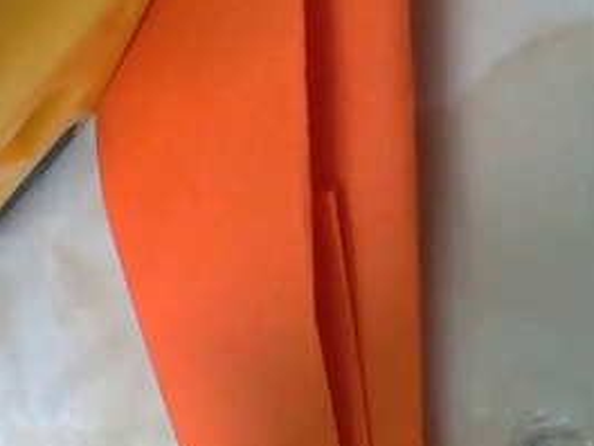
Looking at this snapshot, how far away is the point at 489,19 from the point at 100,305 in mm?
59

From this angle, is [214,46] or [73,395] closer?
[214,46]

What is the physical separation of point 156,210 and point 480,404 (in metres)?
0.04

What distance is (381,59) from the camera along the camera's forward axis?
0.07 metres

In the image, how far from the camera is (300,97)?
0.07m

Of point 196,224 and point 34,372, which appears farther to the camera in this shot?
point 34,372

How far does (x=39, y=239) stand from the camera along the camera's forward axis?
0.11 metres

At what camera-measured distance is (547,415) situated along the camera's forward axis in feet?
0.22

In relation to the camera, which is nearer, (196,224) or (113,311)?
(196,224)

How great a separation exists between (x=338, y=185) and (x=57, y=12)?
2.6 cm

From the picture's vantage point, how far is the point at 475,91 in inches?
2.65

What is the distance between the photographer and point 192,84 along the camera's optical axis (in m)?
0.08

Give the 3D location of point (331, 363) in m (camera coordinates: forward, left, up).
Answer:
(0.076, -0.003, -0.012)

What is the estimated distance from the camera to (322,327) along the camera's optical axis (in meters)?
0.08

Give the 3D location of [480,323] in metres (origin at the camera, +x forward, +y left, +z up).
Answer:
(0.069, -0.014, -0.008)

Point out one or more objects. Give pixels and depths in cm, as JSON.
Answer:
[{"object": "paper", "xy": [282, 192], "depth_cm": 7.5}]

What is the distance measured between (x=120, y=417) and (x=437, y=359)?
0.157 feet

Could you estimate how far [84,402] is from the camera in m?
0.11
